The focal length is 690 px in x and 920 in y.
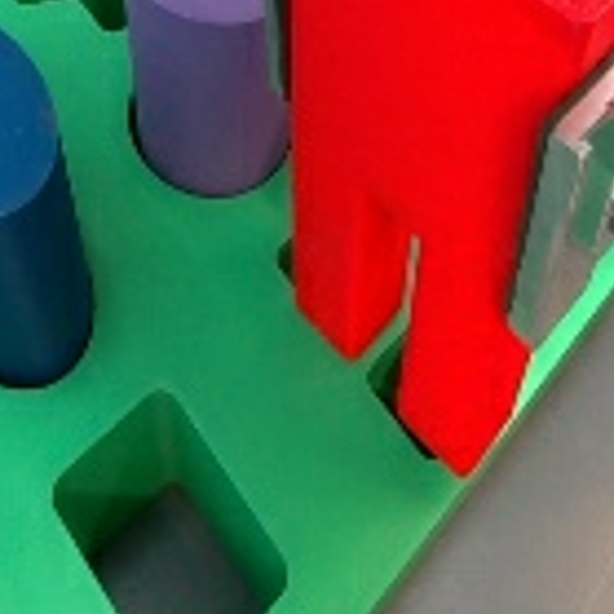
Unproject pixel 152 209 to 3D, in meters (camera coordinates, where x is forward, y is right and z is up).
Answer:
(0.210, -0.045, 0.022)

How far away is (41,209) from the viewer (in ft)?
0.496

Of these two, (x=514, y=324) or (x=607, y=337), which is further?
(x=607, y=337)

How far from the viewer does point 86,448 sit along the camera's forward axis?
0.586ft

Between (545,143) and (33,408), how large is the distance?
0.136 m

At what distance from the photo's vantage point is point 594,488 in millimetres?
242

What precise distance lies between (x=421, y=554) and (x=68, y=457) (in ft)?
0.332

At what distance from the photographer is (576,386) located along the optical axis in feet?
0.850

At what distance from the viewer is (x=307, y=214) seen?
0.170 meters

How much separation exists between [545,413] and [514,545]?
4.3cm

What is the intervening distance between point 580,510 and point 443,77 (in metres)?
0.163

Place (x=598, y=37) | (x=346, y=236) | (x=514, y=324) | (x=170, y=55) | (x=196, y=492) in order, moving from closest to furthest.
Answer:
(x=598, y=37) → (x=514, y=324) → (x=346, y=236) → (x=170, y=55) → (x=196, y=492)

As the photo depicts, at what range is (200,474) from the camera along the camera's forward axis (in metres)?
0.200

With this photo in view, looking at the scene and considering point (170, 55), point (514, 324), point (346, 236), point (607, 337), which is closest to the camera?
point (514, 324)

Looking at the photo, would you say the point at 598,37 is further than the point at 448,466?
No

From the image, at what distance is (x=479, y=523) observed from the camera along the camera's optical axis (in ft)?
0.763

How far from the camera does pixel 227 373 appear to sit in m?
0.191

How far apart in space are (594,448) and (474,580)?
0.063m

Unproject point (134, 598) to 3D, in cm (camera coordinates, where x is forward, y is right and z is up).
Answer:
(21.2, -5.1, -6.6)

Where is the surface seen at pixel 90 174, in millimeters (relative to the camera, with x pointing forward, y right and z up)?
(213, -64, 30)

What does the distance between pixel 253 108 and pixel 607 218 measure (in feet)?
0.371

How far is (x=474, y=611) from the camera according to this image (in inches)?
8.67

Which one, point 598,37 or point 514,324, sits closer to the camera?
point 598,37
